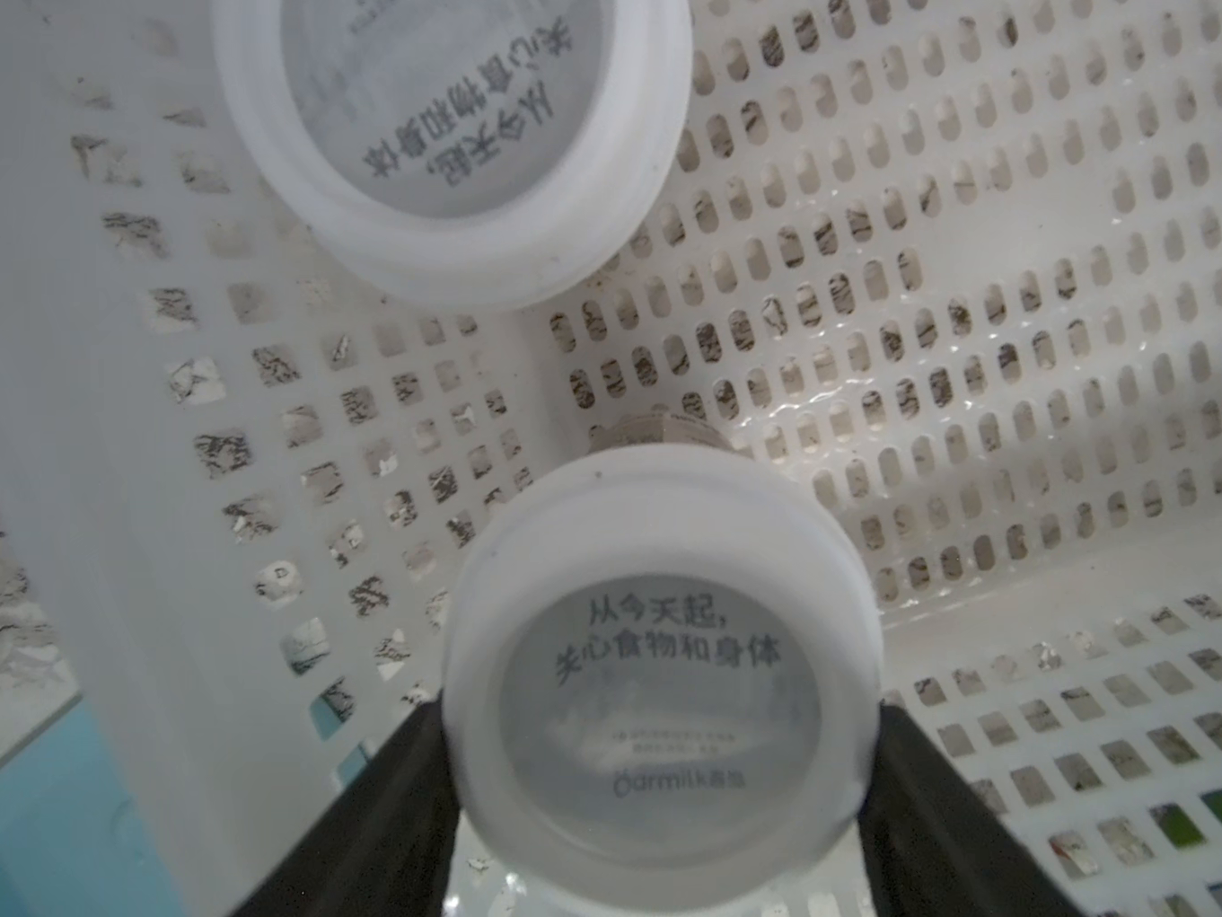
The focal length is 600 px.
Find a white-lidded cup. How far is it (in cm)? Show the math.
Position in the image: (456, 23)
Endpoints: (220, 74), (690, 74)
Apparent size = 690 - 220 = 470 px
Actual size ≈ 6.7 cm
Depth = focal length * actual size / apparent size = 600 * 6.7 / 470 = 8.6 cm
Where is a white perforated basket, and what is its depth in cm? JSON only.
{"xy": [1060, 262], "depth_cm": 16.4}
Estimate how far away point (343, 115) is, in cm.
8.8
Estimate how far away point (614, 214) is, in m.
0.089
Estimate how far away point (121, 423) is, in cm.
8.2
